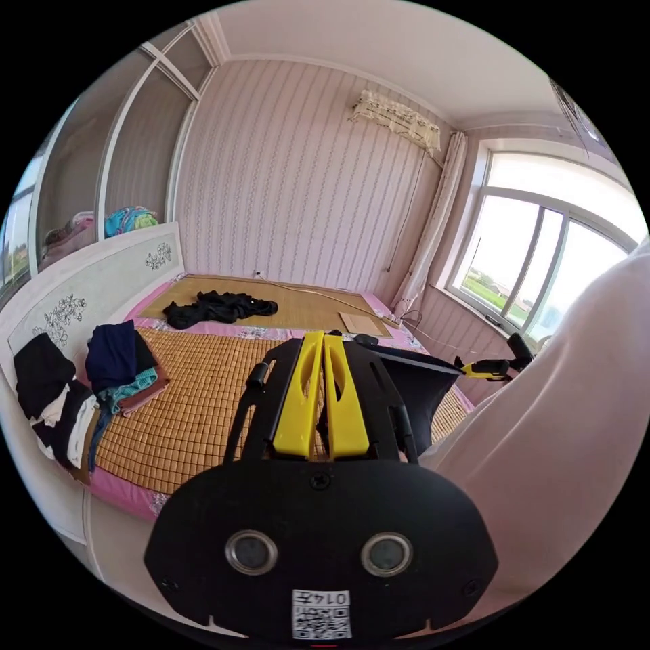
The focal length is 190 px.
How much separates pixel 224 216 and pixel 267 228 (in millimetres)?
523

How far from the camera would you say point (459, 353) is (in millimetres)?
1823

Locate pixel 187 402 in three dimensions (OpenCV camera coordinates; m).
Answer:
(-0.653, 0.330, 0.712)

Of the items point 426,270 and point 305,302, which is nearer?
point 305,302

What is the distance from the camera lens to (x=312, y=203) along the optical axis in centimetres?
182.7

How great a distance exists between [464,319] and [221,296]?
241.3cm

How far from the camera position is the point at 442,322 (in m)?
2.074

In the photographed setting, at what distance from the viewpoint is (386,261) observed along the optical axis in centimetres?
238.0

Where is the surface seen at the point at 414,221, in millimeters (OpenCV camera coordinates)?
(1145, -1455, 2111)

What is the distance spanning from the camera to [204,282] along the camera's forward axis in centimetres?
178.9

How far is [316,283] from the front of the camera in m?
2.388

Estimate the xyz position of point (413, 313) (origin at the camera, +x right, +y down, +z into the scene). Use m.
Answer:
(1.176, -0.253, 2.440)

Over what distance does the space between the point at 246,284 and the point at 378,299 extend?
5.308 ft

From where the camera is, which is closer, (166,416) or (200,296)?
(166,416)

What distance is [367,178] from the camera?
68.29 inches

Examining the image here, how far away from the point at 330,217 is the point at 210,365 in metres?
1.934

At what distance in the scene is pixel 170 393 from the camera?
71.2 cm

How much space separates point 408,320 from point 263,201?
2.319 m

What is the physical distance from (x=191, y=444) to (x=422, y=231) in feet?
10.027

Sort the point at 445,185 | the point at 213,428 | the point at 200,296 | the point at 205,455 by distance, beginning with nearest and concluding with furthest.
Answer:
the point at 205,455 → the point at 213,428 → the point at 200,296 → the point at 445,185

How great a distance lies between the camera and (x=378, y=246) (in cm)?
224.4

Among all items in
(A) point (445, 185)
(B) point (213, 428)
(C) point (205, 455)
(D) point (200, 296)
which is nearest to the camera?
(C) point (205, 455)

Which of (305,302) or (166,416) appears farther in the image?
(305,302)
